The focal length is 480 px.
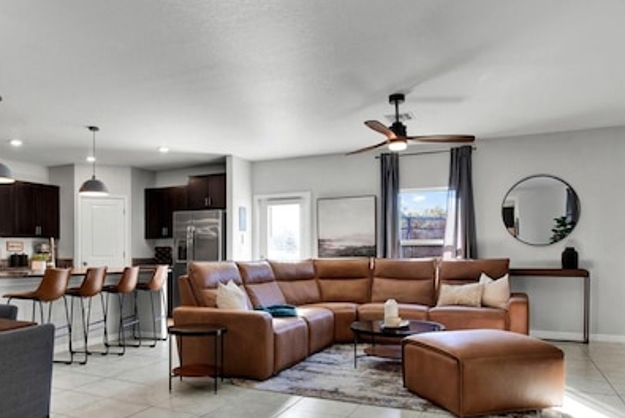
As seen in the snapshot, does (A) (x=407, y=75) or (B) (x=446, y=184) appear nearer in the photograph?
(A) (x=407, y=75)

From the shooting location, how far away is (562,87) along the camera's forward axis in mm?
4935

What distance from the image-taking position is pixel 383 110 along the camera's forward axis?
5435 millimetres

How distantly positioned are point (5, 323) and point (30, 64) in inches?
95.1

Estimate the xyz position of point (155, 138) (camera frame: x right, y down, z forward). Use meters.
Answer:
(-2.14, -0.94, 6.47)

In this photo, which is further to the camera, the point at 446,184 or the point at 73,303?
the point at 446,184

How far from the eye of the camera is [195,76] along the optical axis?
14.0 ft

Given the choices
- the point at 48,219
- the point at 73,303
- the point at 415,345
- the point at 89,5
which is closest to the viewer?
the point at 89,5

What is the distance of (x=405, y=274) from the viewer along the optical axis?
655 centimetres

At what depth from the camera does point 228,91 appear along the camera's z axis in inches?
183

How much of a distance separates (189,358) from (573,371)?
3675 millimetres

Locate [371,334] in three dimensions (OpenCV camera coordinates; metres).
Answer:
(0.53, 1.18, 4.49)

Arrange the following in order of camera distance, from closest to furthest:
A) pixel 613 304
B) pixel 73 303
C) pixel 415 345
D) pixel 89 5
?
1. pixel 89 5
2. pixel 415 345
3. pixel 73 303
4. pixel 613 304

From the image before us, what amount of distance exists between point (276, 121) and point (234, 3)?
2720 mm

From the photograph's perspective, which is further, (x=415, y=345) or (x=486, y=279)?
(x=486, y=279)

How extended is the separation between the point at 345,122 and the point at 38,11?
3616 millimetres

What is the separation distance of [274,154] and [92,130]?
2818 mm

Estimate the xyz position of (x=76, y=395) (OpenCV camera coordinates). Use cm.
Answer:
(-195, 153, 368)

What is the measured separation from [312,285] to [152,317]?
7.19 ft

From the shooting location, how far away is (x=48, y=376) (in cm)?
206

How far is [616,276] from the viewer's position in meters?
6.43

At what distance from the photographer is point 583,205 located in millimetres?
6606

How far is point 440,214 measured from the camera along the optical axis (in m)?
7.26
